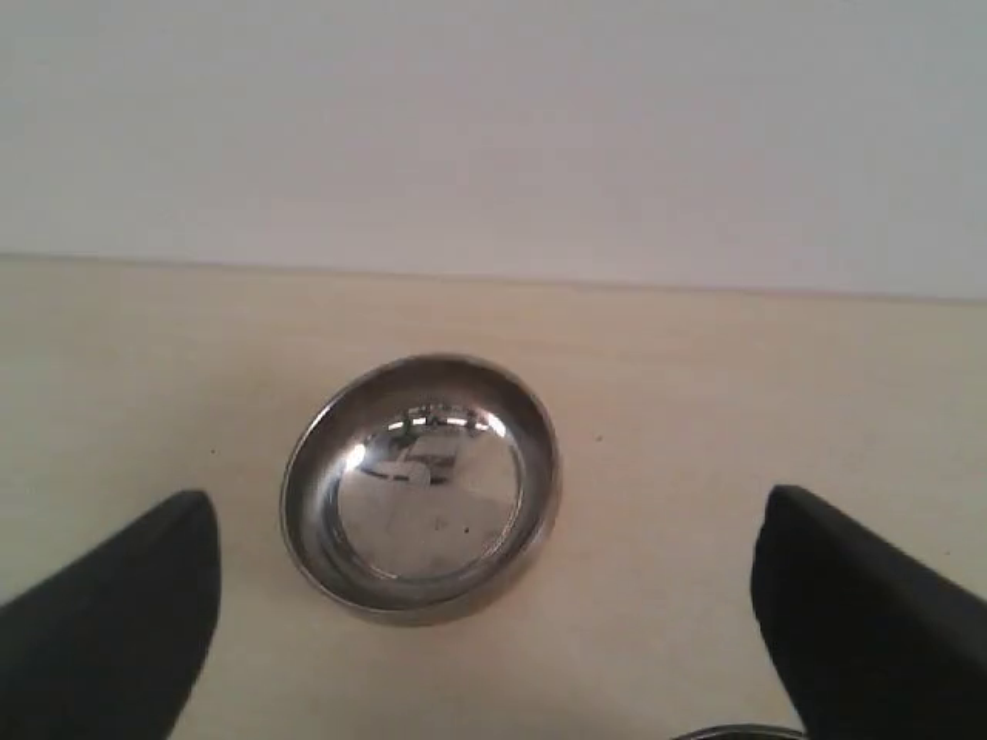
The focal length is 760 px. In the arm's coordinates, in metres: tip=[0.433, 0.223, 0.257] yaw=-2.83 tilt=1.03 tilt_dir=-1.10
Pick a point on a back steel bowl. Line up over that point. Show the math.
Back steel bowl: at (415, 486)
Going straight down, the gripper lands: below the image
Gap right in the image ~ -0.107 m
Gap up in the image ~ 0.149 m
Image right, in the arm's axes = (cos(yaw), sin(yaw)) = (cos(-2.83), sin(-2.83)) = (-0.952, -0.307)
Image up, in the arm's axes = (-sin(yaw), cos(yaw)) = (0.307, -0.952)
Move = gap right * image right + gap up * image up = -0.107 * (-0.952, -0.307) + 0.149 * (0.307, -0.952) = (0.148, -0.109) m
Goal = tip + move = (0.433, 0.223) + (0.148, -0.109) = (0.581, 0.114) m
Distance to move = sqrt(0.148**2 + (-0.109)**2) = 0.184 m
Lined up already (within 0.02 m)? 0.184 >= 0.02, so no
